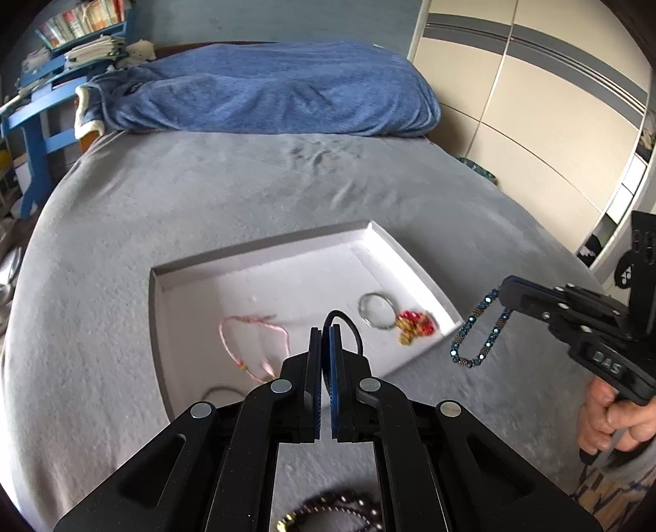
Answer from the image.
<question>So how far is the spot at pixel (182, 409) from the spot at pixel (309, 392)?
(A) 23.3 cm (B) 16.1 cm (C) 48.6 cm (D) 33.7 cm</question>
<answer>B</answer>
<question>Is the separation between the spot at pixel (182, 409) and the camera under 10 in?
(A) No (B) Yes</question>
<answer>B</answer>
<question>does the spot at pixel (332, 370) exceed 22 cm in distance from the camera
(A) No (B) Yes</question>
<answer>A</answer>
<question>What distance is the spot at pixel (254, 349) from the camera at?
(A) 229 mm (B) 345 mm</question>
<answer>A</answer>
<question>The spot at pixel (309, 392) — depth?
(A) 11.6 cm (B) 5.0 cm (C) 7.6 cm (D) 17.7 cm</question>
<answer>C</answer>
